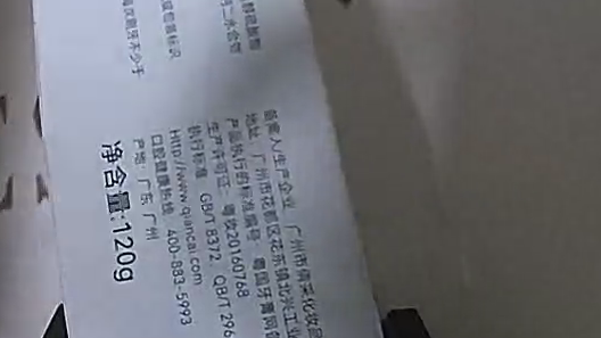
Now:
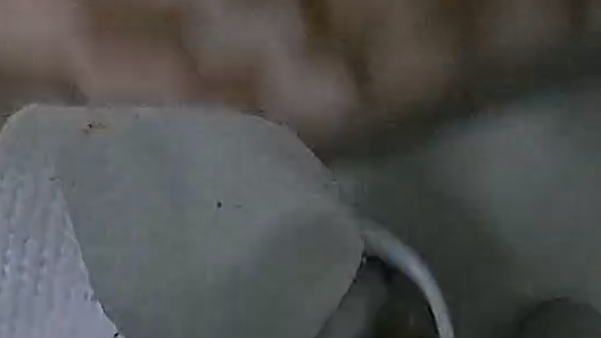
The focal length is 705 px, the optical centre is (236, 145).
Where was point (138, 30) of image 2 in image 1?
out of view
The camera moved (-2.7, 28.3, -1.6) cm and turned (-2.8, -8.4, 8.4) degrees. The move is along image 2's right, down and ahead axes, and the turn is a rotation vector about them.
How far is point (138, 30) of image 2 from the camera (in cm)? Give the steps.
Same point in image 1: out of view, so can't triangulate
Depth ~ 26.7 cm
